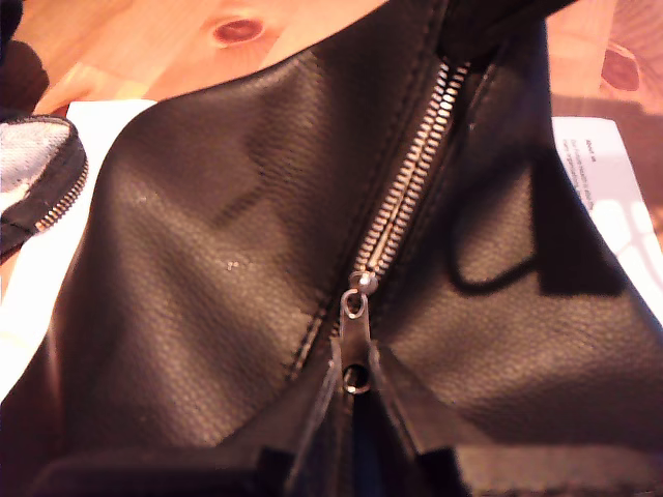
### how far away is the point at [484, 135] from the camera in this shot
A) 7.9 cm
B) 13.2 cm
B

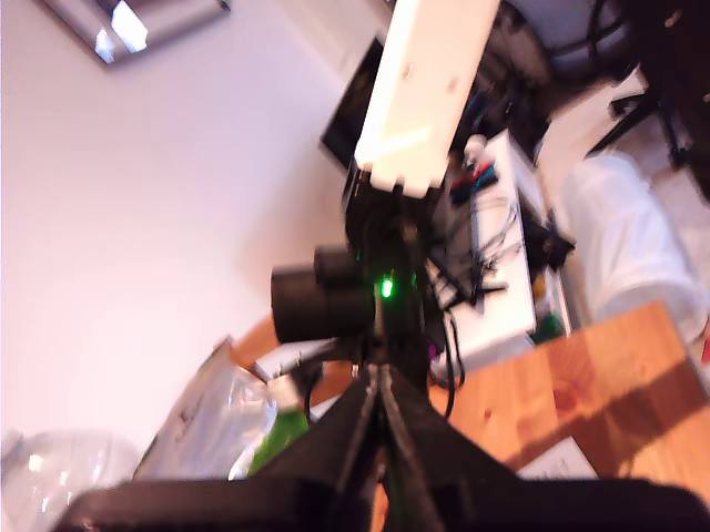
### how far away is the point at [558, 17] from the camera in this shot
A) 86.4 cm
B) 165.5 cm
B

